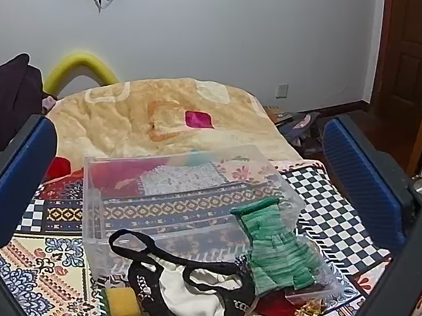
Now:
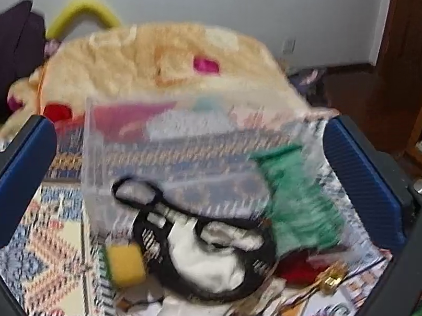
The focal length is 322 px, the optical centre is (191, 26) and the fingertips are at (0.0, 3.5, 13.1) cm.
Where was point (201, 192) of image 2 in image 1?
[190, 242]
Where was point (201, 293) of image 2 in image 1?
out of view
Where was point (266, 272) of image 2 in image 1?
[246, 309]
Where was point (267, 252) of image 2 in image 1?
[246, 292]
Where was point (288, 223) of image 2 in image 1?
[265, 268]
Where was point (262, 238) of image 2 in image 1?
[242, 281]
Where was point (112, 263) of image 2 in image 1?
[111, 302]
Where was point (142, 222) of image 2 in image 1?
[136, 269]
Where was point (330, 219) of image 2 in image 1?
[305, 262]
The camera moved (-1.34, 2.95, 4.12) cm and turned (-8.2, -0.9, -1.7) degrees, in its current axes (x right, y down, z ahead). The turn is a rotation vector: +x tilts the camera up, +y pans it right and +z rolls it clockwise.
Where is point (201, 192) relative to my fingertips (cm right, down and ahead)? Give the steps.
Match in image 1: (190, 242)
Lens distortion: too large to triangulate
Depth by eye: about 27.6 cm
Right of the camera: about 0.9 cm
Down from the camera: about 15.8 cm
From the fingertips = (right, down, depth) - fingertips = (0.9, 15.8, 27.6) - (0.0, 3.5, 13.1) = (0.9, 12.3, 14.5) cm
Between the fingers? no
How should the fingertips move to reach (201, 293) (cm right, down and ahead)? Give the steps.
Match in image 1: out of view, so can't triangulate
Depth by eye: about 18.0 cm
Right of the camera: about 0.8 cm
Down from the camera: about 20.2 cm
From the fingertips = (right, down, depth) - fingertips = (0.8, 20.2, 18.0) - (0.0, 3.5, 13.1) = (0.8, 16.7, 4.9) cm
Between the fingers? no
